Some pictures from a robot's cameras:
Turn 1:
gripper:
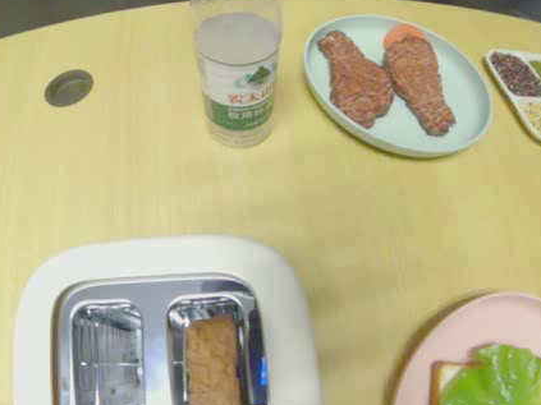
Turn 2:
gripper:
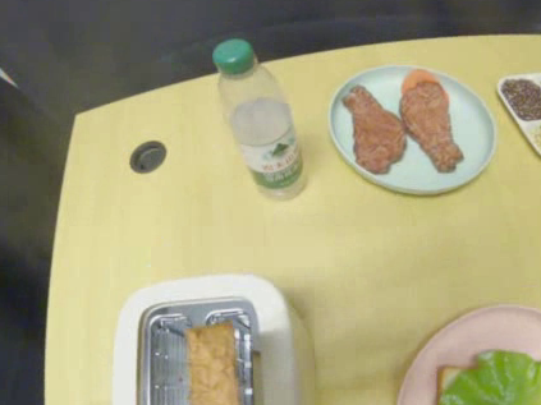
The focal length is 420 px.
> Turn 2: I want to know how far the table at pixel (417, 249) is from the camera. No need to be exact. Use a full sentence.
Seen from the camera, the table at pixel (417, 249) lies at a depth of 432 millimetres.
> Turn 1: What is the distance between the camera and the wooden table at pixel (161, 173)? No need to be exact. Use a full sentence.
The photo places the wooden table at pixel (161, 173) at a depth of 382 millimetres.
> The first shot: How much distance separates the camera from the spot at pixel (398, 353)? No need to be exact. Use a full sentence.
Seen from the camera, the spot at pixel (398, 353) lies at a depth of 312 millimetres.
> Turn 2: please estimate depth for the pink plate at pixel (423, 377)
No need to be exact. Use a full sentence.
The depth of the pink plate at pixel (423, 377) is 340 millimetres.
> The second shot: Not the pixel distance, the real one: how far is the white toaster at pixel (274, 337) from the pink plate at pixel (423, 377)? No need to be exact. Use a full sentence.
From the white toaster at pixel (274, 337) to the pink plate at pixel (423, 377) it is 190 millimetres.
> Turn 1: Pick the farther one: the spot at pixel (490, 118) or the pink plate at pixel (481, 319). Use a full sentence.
Comparing the pink plate at pixel (481, 319) and the spot at pixel (490, 118), the more distant object is the spot at pixel (490, 118).
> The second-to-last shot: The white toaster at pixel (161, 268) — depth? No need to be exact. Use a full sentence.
The distance between the lens and the white toaster at pixel (161, 268) is 167 millimetres.
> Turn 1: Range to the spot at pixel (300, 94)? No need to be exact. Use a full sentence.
Along the camera's viewing axis, the spot at pixel (300, 94) is 431 millimetres out.
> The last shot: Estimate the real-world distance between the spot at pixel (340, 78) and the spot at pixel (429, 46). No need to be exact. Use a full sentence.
The actual distance between the spot at pixel (340, 78) and the spot at pixel (429, 46) is close to 172 millimetres.
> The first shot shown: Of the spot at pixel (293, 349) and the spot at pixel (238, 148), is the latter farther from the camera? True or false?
True
